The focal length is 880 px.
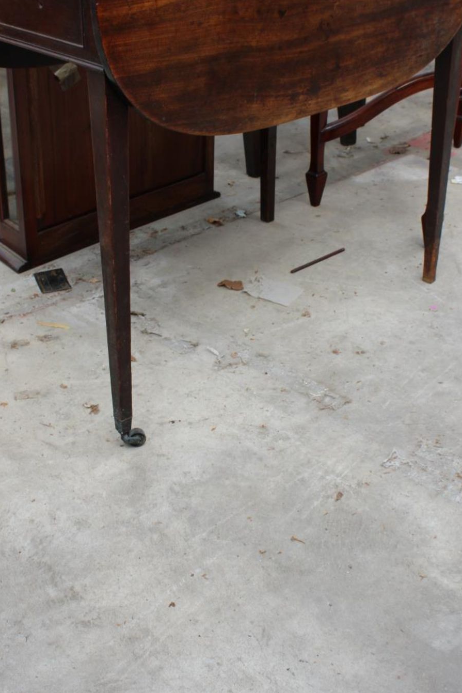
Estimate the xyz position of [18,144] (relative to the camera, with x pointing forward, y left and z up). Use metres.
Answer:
(2.14, 0.52, 0.50)

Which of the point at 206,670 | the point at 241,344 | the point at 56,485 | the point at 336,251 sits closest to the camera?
the point at 206,670

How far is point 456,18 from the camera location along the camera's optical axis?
193 centimetres

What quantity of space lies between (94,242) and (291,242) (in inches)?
21.9

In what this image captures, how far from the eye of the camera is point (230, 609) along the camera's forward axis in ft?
4.49

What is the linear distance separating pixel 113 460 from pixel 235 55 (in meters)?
0.77

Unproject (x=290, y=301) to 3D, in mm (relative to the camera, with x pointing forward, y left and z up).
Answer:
(2210, -148, 112)

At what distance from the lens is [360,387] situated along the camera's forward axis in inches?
74.5

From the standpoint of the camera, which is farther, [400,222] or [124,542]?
[400,222]

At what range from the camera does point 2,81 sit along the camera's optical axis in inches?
83.1

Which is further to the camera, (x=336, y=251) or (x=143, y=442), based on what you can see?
(x=336, y=251)

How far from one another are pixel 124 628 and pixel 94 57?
865 mm

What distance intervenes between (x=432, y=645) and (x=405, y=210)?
5.35 feet

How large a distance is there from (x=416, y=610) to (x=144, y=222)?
153 cm

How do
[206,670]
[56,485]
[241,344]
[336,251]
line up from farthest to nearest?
[336,251], [241,344], [56,485], [206,670]

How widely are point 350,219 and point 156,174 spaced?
59cm

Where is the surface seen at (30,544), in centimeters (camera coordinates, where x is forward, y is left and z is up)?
(147, 34, -33)

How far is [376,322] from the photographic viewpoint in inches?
83.8

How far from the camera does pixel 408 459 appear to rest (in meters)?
1.69

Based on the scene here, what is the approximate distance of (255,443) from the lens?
1718mm

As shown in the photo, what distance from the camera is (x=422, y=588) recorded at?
142cm

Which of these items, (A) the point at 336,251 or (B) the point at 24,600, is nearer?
(B) the point at 24,600

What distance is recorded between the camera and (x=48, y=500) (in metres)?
1.57
